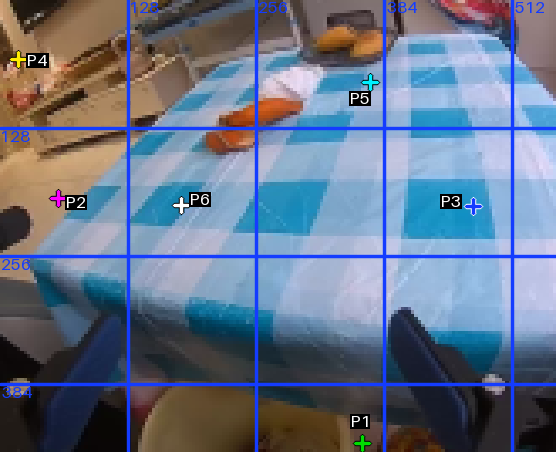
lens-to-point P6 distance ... 10.6 in.
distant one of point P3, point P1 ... Point P1.
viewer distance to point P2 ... 59.6 in.
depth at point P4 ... 80.8 in.
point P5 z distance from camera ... 14.0 in.
